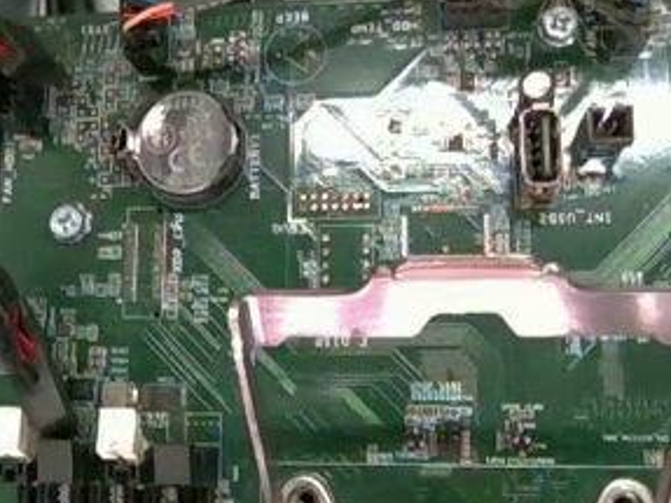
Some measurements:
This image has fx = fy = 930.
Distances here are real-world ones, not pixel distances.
The straight-line distance between the point at <169, 47> and the point at <370, 263> is 0.06 m.
The depth of the point at <192, 501> is 0.16 m.
From the viewpoint of this photo, the point at <370, 263> is 0.17 m away.
In camera coordinates, the point at <169, 47> has a depth of 0.18 m.
Relative to the camera, the point at <620, 476> sits at a depth of 0.16 m.
The range from the camera to the point at <361, 242> is 0.17 m.
Measured from the camera, the point at <106, 265> is 0.18 m away.
A straight line from the point at <361, 242> to the point at <192, 501> would be 0.06 m long.
